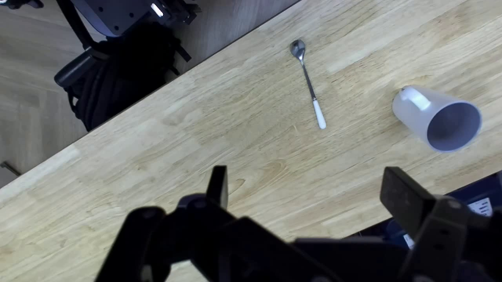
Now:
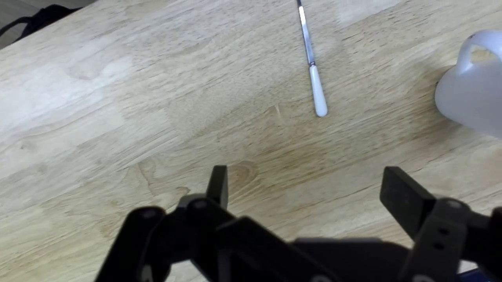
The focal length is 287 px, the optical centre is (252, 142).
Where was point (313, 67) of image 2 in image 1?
[314, 100]
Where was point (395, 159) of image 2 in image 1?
[371, 146]
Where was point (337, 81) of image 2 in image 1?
[331, 106]
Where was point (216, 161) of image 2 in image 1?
[260, 162]
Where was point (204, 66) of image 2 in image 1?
[247, 108]
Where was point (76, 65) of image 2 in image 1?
[167, 117]
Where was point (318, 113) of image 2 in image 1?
[320, 126]
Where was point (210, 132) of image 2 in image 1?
[254, 145]
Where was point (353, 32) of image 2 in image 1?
[338, 76]
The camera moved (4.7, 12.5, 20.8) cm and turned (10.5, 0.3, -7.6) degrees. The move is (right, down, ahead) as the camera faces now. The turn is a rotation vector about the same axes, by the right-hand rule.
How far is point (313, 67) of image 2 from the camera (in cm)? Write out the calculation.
In image 1: (314, 100)
Lens distortion: small
Corrected for the turn = (314, 100) rotated by (-10.5, -0.3, 7.6) degrees = (313, 161)
Shift in y = 161 - 67 = 94 px
Pixels from centre = 161 - 142 = 19 px
Depth = (focal length * move down - pixels from centre * move ahead) / shift = (287 * 12.5 - 19 * 20.8) / 94 = (3587.5 - 395.2) / 94 = 3192.3 / 94 = 34.0 cm
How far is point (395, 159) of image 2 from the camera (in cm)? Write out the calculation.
In image 1: (371, 146)
Lens distortion: small
Corrected for the turn = (371, 146) rotated by (-10.5, -0.3, 7.6) degrees = (367, 215)
Shift in y = 215 - 159 = 56 px
Pixels from centre = 215 - 142 = 73 px
Depth = (focal length * move down - pixels from centre * move ahead) / shift = (287 * 12.5 - 73 * 20.8) / 56 = (3587.5 - 1518.4) / 56 = 2069.1 / 56 = 36.9 cm
